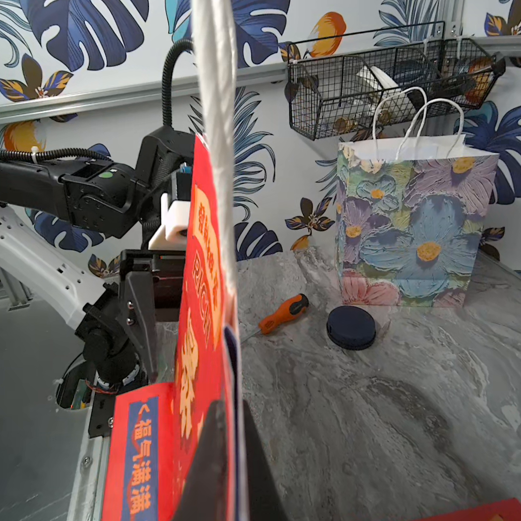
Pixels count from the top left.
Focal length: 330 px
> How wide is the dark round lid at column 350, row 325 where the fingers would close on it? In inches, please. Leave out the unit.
3.2
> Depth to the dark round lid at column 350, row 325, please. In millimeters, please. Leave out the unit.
577
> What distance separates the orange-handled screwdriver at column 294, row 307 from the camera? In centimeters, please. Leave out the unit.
63.3
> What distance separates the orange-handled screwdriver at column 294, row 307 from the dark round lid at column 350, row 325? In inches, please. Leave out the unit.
4.2
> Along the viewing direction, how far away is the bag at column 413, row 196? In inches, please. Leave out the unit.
21.2
